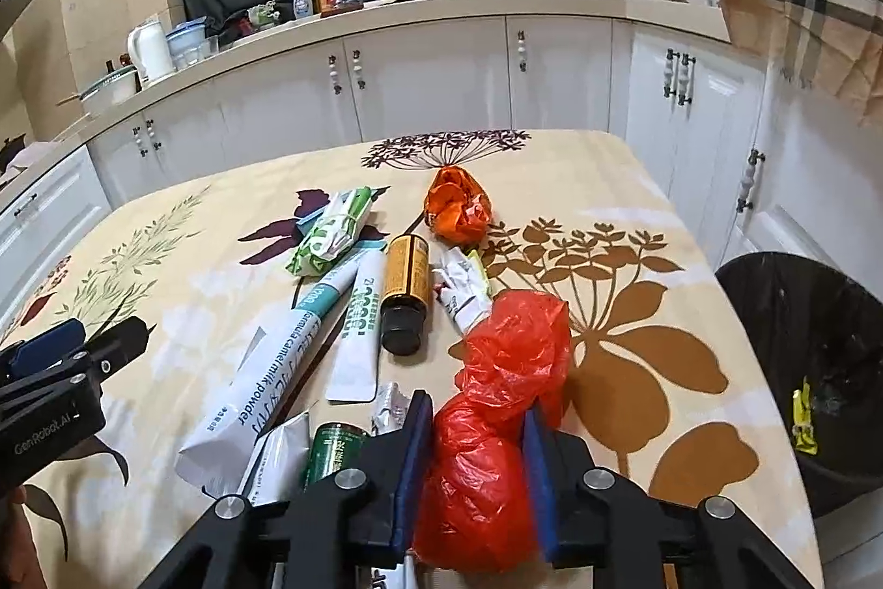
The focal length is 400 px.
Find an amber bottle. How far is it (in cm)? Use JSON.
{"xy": [406, 288], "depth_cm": 19.5}
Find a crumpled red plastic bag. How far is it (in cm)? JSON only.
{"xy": [508, 354], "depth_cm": 12.5}
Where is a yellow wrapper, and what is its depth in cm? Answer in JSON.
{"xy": [805, 416], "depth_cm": 31.9}
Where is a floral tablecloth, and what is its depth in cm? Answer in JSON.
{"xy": [639, 249], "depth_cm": 23.4}
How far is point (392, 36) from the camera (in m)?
0.887
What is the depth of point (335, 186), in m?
0.347
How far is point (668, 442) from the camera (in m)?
0.144
